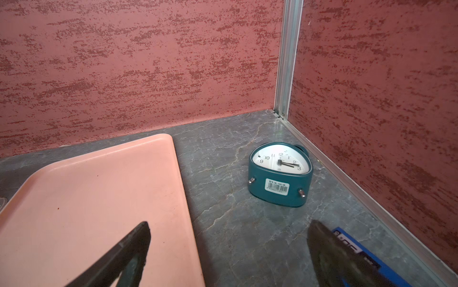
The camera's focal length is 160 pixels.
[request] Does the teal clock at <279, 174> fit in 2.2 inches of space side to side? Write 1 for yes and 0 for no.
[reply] 0
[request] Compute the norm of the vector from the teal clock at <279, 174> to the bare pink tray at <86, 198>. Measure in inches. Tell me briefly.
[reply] About 12.3 inches apart.
